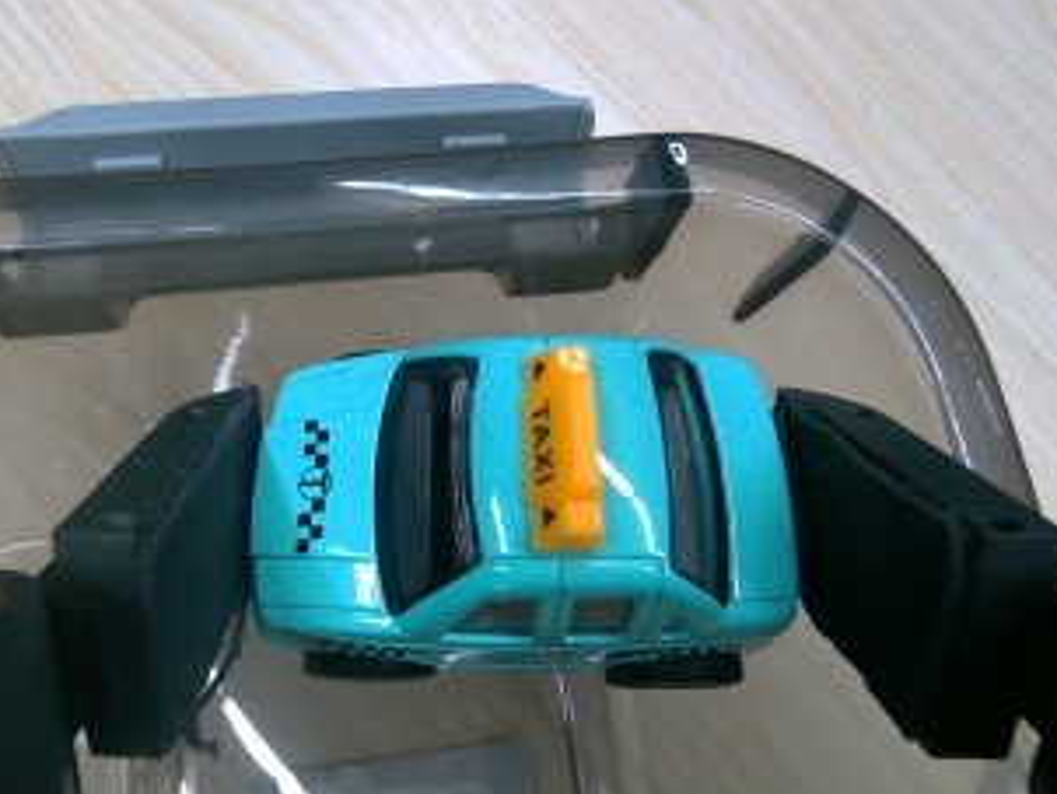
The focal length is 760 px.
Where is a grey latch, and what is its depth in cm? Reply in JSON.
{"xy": [397, 120], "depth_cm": 11.2}
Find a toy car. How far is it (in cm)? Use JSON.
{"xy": [519, 515], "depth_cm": 7.7}
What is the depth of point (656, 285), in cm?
11.3
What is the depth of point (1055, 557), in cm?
6.3
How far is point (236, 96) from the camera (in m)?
0.236
